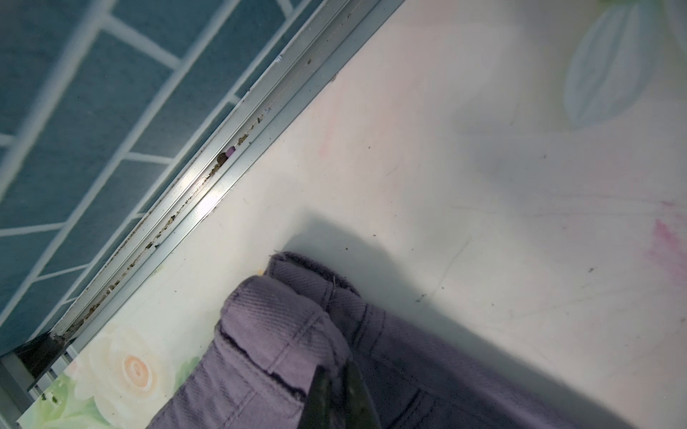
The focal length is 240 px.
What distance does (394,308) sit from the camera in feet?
0.422

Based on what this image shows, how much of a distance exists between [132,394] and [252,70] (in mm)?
234

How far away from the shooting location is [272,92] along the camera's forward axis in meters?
0.173

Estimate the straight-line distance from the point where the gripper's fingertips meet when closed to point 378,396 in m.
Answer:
0.047

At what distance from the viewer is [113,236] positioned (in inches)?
8.04

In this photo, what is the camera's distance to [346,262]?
0.131 m

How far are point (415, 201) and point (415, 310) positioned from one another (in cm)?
5.4

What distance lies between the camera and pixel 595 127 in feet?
0.331

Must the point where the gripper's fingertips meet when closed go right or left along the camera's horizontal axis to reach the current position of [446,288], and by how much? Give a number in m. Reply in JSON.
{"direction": "right", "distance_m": 0.055}

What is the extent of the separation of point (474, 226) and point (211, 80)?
0.548 feet

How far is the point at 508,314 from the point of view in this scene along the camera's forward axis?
0.117m

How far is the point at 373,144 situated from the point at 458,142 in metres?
0.040

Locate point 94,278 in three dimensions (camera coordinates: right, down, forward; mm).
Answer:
(-238, 47, 235)

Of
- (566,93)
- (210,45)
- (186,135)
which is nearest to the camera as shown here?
(566,93)

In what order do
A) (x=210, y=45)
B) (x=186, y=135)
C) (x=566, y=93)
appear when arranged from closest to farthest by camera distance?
(x=566, y=93), (x=210, y=45), (x=186, y=135)

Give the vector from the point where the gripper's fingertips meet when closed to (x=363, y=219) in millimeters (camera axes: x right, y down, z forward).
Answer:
(14, -53, 31)

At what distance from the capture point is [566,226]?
108 millimetres

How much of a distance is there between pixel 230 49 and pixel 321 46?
0.194 ft

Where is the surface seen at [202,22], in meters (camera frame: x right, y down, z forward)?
(-0.064, -0.091, 0.115)

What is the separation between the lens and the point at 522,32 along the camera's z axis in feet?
0.334

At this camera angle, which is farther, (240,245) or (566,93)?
(240,245)

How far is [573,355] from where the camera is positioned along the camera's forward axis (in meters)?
0.114

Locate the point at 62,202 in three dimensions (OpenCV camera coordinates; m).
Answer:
(-0.164, -0.013, 0.143)

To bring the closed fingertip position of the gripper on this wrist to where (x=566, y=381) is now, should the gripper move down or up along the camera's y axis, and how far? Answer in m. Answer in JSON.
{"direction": "down", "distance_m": 0.020}

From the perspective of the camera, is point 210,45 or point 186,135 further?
point 186,135

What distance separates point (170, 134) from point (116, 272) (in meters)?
0.158
